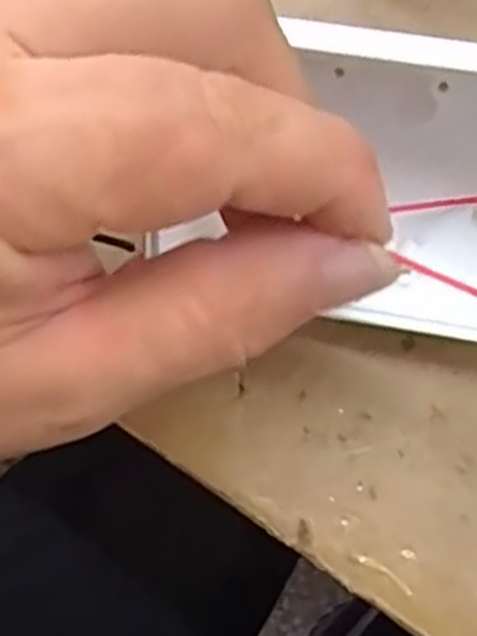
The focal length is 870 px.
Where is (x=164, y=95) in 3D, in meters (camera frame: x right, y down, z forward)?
(-0.010, -0.029, 0.115)

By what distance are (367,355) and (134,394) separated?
0.252 ft

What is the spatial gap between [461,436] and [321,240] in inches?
2.95

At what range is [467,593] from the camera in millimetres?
182

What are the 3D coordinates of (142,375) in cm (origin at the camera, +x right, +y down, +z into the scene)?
(-1.5, 0.9, 13.4)

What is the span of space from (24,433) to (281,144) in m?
0.059

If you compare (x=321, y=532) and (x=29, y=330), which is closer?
(x=29, y=330)

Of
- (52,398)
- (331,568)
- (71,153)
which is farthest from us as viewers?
(331,568)

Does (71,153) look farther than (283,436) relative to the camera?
No

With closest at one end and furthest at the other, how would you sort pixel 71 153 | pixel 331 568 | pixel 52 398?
pixel 71 153 → pixel 52 398 → pixel 331 568

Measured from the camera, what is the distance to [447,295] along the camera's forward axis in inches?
7.69

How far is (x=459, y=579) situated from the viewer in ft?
0.600

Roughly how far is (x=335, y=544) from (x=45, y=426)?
80mm

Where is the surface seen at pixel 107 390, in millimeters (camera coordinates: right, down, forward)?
(-20, 11, 133)

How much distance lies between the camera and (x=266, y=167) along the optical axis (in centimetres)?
12.0

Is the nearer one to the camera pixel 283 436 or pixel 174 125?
pixel 174 125

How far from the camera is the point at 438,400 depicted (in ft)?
0.637

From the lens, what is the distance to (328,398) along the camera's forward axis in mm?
195

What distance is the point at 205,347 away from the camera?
13.5 centimetres

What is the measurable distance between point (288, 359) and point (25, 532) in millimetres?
216

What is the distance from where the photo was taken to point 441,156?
0.614 feet

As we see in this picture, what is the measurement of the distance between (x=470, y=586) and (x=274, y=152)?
0.110 m

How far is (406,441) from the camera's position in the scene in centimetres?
19.2
